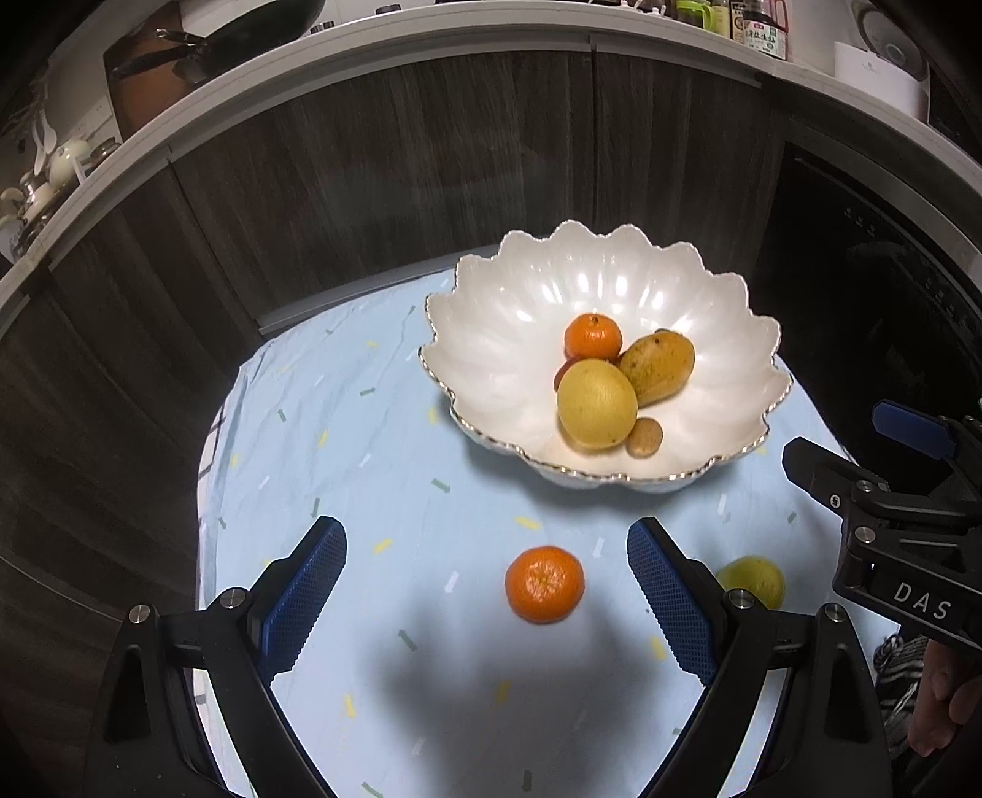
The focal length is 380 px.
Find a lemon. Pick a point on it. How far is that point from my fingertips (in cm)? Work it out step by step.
Where the fingertips would meet: at (485, 515), depth ≈ 13.1 cm
Lemon: at (595, 397), depth ≈ 22.7 cm
Ahead = object depth − fingertip depth = 22.7 − 13.1 = 9.6 cm
Right of the fingertips ≈ 6.8 cm
Down from the fingertips ≈ -4.7 cm
Distance = √(ahead² + right² + down²) = √(9.6² + 6.8² + (-4.7)²) = 12.7 cm
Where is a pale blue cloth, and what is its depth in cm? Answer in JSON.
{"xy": [472, 699], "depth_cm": 17.4}
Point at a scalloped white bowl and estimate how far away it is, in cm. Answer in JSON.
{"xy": [492, 353], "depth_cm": 31.7}
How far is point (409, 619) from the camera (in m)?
0.208
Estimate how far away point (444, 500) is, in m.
0.256
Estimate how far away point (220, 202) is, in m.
0.357
